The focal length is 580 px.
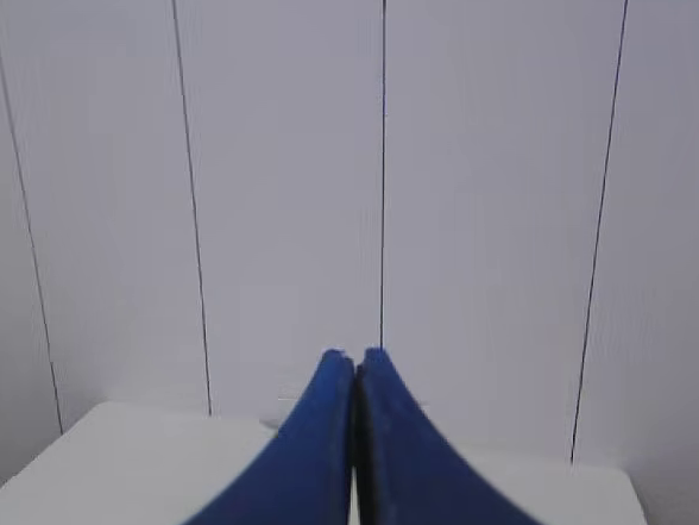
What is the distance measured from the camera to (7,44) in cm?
115.8

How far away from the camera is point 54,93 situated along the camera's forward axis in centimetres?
116.9

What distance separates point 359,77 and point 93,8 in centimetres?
52.7

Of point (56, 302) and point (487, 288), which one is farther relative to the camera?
point (56, 302)

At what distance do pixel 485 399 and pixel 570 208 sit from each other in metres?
0.423

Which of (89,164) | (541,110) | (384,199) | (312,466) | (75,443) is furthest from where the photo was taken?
(75,443)

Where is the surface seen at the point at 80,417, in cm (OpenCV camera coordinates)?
(-66.2, 38.0, 147.0)

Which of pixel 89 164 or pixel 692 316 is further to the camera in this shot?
pixel 89 164

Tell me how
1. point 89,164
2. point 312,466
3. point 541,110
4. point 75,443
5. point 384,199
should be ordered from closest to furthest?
point 312,466
point 541,110
point 384,199
point 89,164
point 75,443

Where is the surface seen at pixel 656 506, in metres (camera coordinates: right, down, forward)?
(0.609, 0.482, 1.173)

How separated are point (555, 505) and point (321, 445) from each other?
1.156m

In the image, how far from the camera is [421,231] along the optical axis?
108.3 cm

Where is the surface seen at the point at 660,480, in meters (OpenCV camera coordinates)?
(0.605, 0.423, 1.152)

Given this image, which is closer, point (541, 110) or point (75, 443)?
point (541, 110)

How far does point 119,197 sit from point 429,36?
0.704 meters

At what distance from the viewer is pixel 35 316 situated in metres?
1.387

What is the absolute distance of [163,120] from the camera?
1.133 metres

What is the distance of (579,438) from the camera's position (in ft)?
3.813

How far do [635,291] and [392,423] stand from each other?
1065 mm

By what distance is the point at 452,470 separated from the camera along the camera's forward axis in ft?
0.249

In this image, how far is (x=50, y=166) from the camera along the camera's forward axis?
1231 mm

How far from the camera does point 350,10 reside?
0.982 metres

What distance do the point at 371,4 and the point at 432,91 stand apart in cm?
17.6
